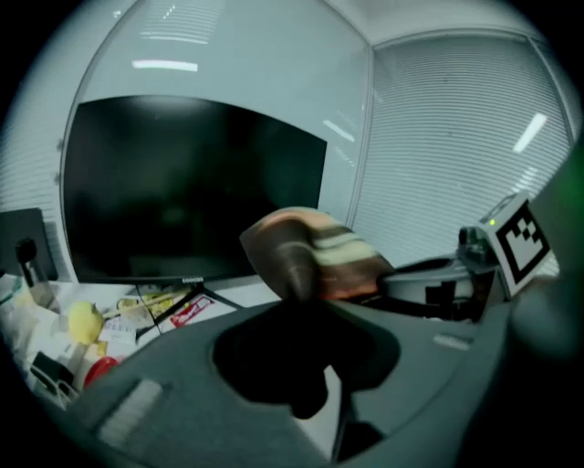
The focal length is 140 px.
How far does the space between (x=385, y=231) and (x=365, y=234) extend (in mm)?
108

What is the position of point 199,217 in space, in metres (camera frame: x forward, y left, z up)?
(0.253, 0.202, 0.033)

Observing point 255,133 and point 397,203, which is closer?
point 255,133

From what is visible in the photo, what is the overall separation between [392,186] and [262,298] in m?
0.767

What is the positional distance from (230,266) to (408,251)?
0.713 meters

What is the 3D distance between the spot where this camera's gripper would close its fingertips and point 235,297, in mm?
344

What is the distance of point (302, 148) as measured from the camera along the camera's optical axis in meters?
0.347

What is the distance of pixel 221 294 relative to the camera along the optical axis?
35.9 centimetres

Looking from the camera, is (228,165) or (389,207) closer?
(228,165)

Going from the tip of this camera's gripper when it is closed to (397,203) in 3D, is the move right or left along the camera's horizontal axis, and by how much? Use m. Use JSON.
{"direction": "right", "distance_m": 0.489}

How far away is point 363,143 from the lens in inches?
28.10

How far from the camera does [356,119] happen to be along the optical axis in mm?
663

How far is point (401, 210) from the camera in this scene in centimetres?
56.8

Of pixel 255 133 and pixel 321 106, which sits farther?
pixel 321 106

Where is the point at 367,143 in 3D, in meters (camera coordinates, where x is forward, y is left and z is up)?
(0.700, -0.434, 0.544)

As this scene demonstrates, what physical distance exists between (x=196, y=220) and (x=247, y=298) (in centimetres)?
26.2

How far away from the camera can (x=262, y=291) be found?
1.389 ft

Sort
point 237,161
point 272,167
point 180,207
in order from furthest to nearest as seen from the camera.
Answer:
point 272,167 → point 237,161 → point 180,207

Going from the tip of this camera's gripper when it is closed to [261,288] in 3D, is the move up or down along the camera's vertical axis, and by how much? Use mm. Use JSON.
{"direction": "down", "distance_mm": 133}

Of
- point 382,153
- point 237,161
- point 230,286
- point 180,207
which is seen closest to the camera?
point 180,207

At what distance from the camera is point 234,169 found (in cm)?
27.0

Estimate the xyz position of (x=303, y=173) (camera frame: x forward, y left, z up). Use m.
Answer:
(0.370, -0.021, 0.169)

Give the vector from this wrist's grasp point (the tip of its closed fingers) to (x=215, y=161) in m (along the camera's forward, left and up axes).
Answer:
(0.132, 0.174, 0.202)

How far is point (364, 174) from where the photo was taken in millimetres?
720

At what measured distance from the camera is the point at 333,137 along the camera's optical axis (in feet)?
2.047

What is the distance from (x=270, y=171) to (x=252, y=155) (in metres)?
0.057

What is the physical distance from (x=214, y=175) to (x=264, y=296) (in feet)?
1.171
